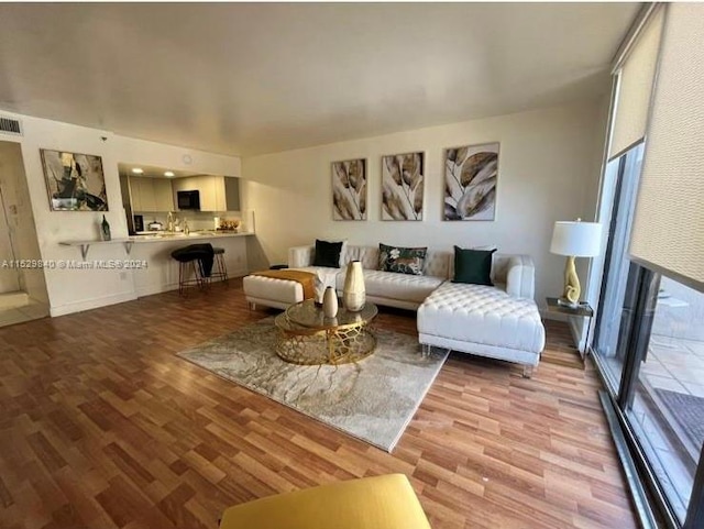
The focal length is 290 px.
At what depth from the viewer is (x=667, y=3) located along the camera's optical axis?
1.56 meters

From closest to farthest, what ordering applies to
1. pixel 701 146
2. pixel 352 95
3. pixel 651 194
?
pixel 701 146, pixel 651 194, pixel 352 95

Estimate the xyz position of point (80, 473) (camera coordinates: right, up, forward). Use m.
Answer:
(-1.41, -1.09, 1.52)

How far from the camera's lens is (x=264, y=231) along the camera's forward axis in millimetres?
6242

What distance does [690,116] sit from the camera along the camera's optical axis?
1.26 metres

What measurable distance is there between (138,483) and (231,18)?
2611 mm

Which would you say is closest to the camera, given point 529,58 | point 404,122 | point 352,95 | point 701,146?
point 701,146

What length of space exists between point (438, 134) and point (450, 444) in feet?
12.4

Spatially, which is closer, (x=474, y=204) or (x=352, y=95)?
(x=352, y=95)

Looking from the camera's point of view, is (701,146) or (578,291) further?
(578,291)

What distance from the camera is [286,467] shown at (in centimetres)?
154

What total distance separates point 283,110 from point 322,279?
6.71ft

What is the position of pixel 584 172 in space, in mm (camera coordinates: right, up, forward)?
(2671, 1061, 3350)

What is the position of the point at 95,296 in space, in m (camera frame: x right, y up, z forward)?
(-3.76, -0.47, 4.27)

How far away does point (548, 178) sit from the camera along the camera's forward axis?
11.6 feet

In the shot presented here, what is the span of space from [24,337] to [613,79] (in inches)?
252

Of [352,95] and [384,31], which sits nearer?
[384,31]

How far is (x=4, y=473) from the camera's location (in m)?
1.53

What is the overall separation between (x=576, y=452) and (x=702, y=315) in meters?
0.94

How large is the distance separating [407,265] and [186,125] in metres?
3.56

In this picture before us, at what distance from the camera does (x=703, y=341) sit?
1484 mm

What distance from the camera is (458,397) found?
2121 millimetres

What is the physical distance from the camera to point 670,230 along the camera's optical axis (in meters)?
1.33
